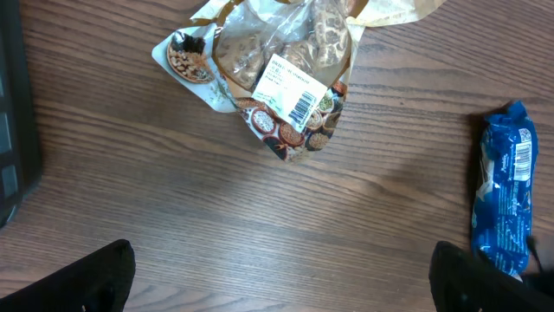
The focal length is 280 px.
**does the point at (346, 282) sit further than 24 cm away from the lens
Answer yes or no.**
Yes

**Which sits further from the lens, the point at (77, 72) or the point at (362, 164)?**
The point at (362, 164)

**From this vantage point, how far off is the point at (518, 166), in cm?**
About 26 cm

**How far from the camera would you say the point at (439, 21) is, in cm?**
About 25 cm

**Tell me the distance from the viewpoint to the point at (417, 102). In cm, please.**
About 27 cm

